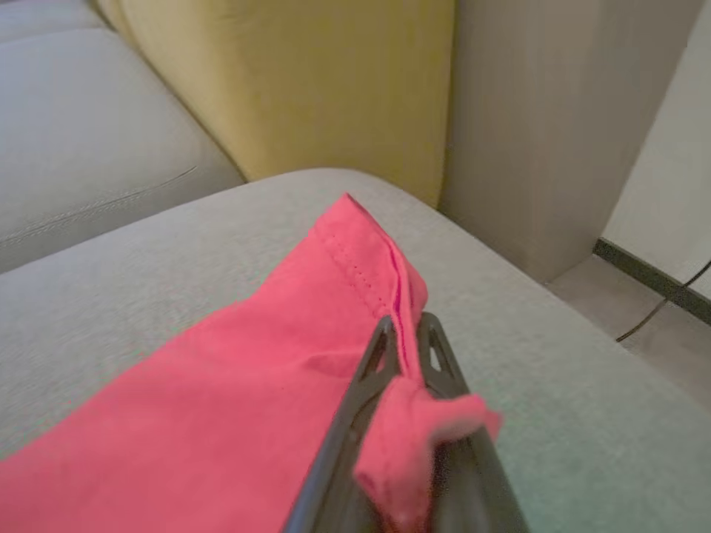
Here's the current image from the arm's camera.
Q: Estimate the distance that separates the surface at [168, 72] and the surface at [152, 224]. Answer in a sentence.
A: From the surface at [168, 72] to the surface at [152, 224] it is 50.4 centimeters.
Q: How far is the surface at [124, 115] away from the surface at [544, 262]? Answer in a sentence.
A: In the real scene, the surface at [124, 115] and the surface at [544, 262] are separated by 69.3 centimeters, point to point.
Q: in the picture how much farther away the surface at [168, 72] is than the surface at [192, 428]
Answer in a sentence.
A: The depth offset of the surface at [168, 72] relative to the surface at [192, 428] is 55.6 centimeters.
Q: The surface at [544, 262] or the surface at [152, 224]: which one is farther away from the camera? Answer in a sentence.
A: Of the surface at [544, 262] and the surface at [152, 224], the more remote from the camera is the surface at [544, 262].
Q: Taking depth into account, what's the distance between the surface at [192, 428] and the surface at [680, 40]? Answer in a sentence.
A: The surface at [192, 428] and the surface at [680, 40] are 69.0 centimeters apart.
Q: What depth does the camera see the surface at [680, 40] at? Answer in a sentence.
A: The depth of the surface at [680, 40] is 44.5 centimeters.
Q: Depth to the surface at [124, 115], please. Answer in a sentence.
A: From the look of it, the surface at [124, 115] is 56.6 centimeters from the camera.
